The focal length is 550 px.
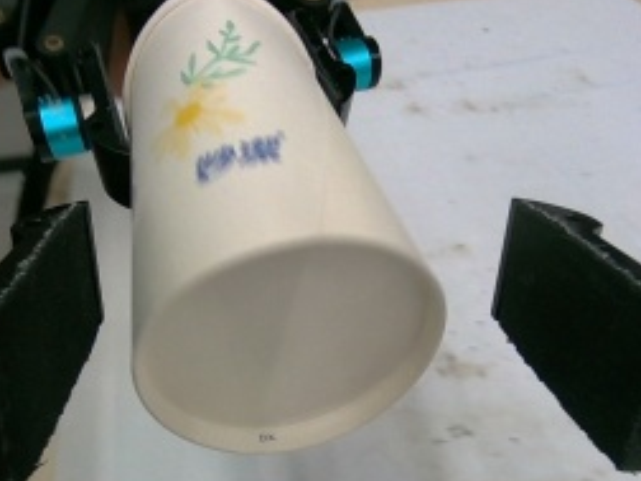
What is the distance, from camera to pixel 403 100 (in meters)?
0.42

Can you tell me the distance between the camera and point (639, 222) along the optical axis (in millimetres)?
323

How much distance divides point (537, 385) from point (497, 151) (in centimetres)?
17.5

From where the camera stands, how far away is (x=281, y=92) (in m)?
0.10

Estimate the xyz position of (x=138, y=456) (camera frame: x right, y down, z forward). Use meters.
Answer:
(-0.073, 0.087, 0.211)

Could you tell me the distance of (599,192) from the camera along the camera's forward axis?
342 mm

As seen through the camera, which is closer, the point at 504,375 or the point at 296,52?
the point at 296,52

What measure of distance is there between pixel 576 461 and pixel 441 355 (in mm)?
64

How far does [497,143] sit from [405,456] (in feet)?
0.76

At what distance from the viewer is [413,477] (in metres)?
0.21

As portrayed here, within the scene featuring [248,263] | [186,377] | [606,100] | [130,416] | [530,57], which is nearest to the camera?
[248,263]

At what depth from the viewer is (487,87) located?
431 mm

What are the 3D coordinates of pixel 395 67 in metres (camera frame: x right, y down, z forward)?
(0.057, -0.136, 0.454)

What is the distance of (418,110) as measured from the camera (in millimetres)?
407

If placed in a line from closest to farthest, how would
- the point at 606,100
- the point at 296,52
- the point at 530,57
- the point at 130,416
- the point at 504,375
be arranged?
1. the point at 296,52
2. the point at 130,416
3. the point at 504,375
4. the point at 606,100
5. the point at 530,57

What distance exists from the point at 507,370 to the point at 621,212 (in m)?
0.14

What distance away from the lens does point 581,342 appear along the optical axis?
0.271 ft

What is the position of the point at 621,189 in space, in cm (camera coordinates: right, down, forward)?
(17.3, -2.9, 34.4)

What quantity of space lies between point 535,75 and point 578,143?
9.3cm

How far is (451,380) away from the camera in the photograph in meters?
0.24

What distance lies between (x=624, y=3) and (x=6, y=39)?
558 mm

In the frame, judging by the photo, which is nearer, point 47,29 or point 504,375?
point 47,29

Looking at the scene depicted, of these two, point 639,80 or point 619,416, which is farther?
point 639,80
